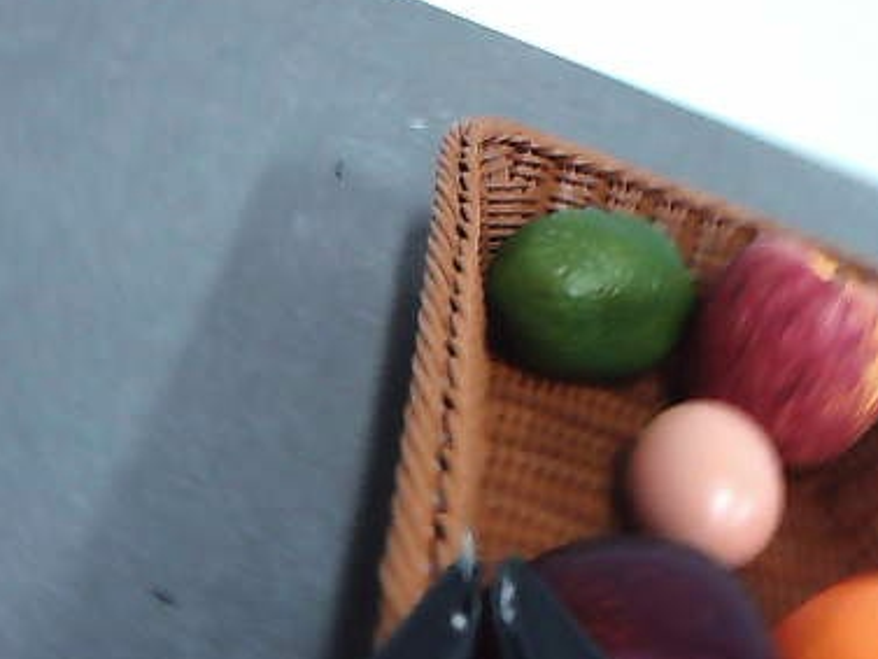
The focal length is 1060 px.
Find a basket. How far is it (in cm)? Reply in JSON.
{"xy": [527, 457], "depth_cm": 32.8}
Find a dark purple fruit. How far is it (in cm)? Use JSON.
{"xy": [676, 648], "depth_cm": 20.0}
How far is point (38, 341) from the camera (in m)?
0.30
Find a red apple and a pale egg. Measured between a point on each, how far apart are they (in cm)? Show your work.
Red apple: pixel (806, 350), depth ≈ 34.0 cm
Pale egg: pixel (709, 485), depth ≈ 29.5 cm
Difference in the image plane ≈ 5.5 cm
Depth difference = 34.0 − 29.5 = 4.5 cm
Distance = √(difference in the image plane² + depth difference²) = √(5.5² + 4.5²) = 7.1 cm
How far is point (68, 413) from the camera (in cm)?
28.5
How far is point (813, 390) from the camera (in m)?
0.34
